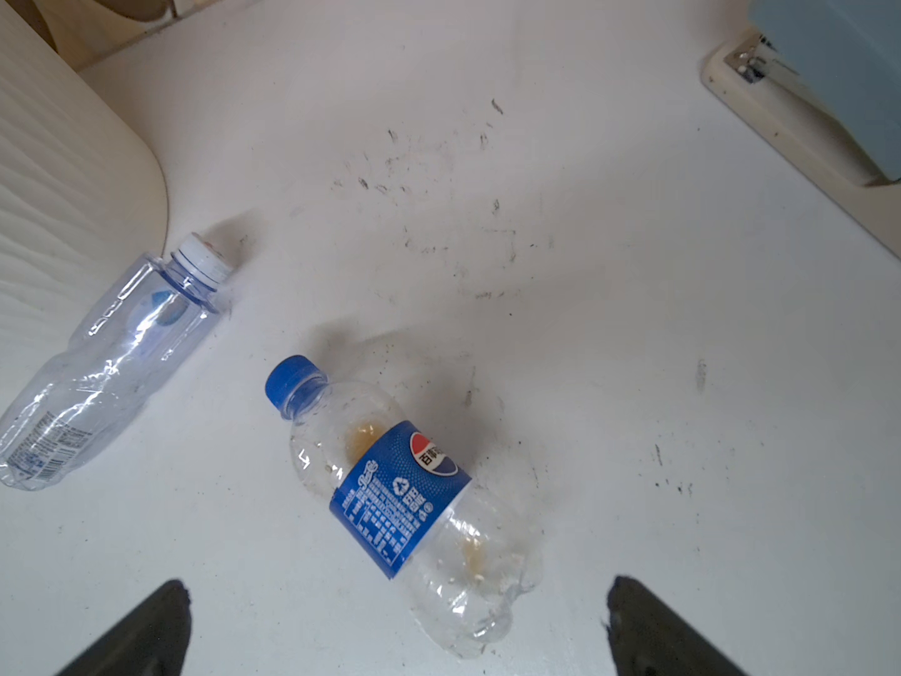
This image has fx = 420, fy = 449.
Q: Suppose wrapping paper unrolled sideways across the frame reached the white cap @ <195, 254> first and the blue-capped bottle @ <432, 527> second. Which edge, left or right, did it start at?
A: Left.
Q: If the arm adds an item to the left end of the row formed by the blue-capped bottle @ <432, 527> and the white cap @ <195, 254>, which one does it go next to, the blue-capped bottle @ <432, 527> or the white cap @ <195, 254>?
A: The white cap.
Q: If the camera focused exactly on the white cap @ <195, 254>, would the blue-capped bottle @ <432, 527> be blurred because it lies behind the focus or in front of the focus?
A: In front of the focus.
Q: For a loop over y counting down from height-1 in top-left-origin pixel coordinates, which is reached first, the blue-capped bottle @ <432, 527> or the white cap @ <195, 254>?
A: The blue-capped bottle.
